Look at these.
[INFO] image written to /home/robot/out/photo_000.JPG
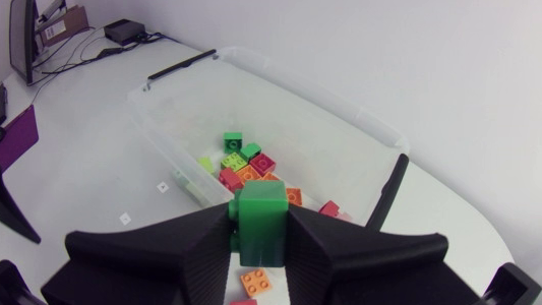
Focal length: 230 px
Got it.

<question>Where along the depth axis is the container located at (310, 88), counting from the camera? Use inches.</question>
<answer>around 10.9 in</answer>
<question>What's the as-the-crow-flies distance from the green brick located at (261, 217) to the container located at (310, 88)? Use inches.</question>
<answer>around 8.7 in</answer>
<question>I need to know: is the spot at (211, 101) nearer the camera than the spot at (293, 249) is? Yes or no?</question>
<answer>no</answer>
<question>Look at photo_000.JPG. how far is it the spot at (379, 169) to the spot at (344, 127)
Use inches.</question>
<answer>around 2.6 in</answer>
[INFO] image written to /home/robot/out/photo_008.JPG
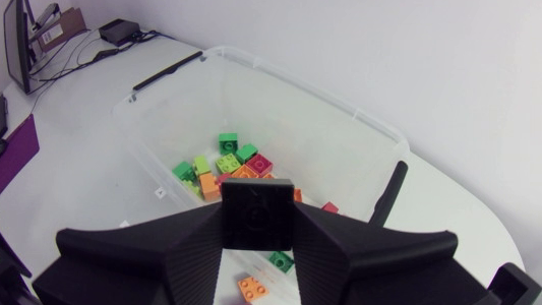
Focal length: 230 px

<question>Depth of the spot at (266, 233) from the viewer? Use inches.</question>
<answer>around 3.8 in</answer>
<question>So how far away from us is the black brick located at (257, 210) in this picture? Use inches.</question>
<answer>around 3.8 in</answer>
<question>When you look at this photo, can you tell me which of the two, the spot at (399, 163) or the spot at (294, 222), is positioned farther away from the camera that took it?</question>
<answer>the spot at (399, 163)</answer>
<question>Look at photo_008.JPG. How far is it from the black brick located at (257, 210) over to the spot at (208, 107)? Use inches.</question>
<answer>around 10.9 in</answer>
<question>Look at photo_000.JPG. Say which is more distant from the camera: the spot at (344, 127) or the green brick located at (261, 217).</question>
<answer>the spot at (344, 127)</answer>
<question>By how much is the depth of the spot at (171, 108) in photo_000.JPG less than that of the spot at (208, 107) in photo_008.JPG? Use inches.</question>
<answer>2.2 in</answer>
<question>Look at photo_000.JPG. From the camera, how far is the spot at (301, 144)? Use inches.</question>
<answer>around 12.9 in</answer>
